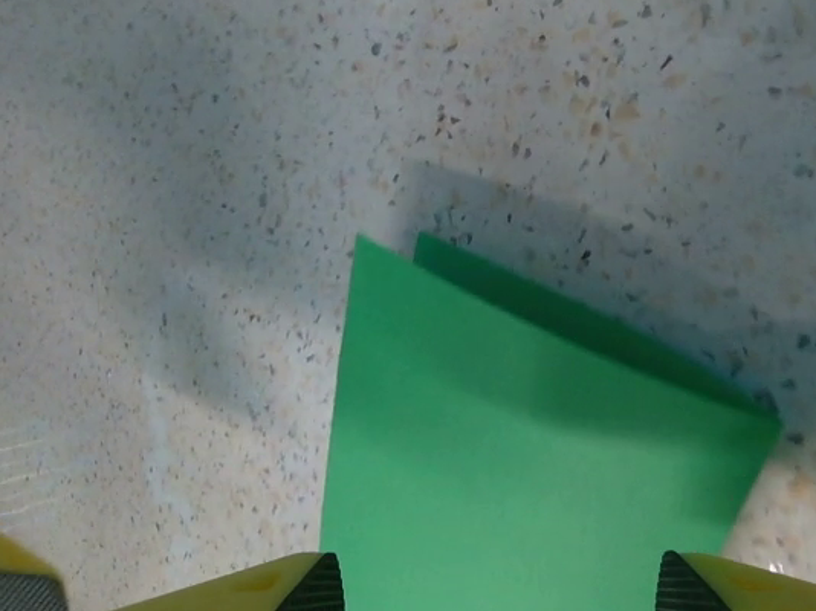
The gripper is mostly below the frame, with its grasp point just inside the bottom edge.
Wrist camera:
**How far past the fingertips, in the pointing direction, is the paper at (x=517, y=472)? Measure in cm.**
4.6cm.

